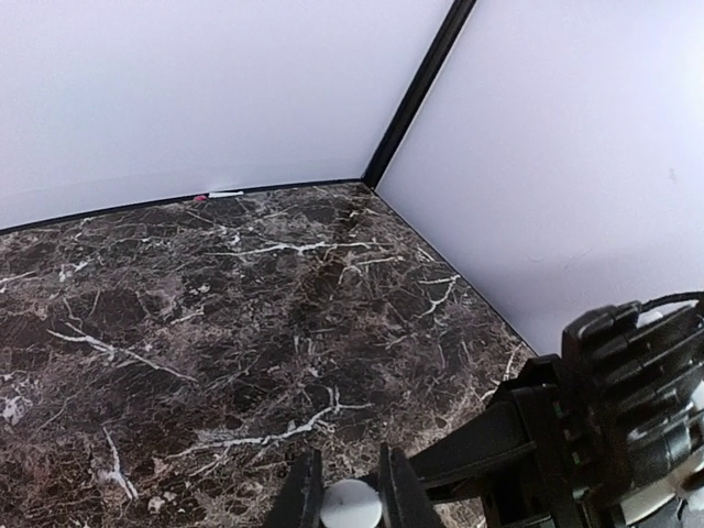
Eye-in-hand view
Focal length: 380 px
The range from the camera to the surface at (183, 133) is 49.3 cm.
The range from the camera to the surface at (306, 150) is 68.9 cm.
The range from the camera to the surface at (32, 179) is 36.7 cm.
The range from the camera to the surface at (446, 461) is 11.3 cm.
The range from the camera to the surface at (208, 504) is 26.5 cm.
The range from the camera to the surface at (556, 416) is 11.3 cm.
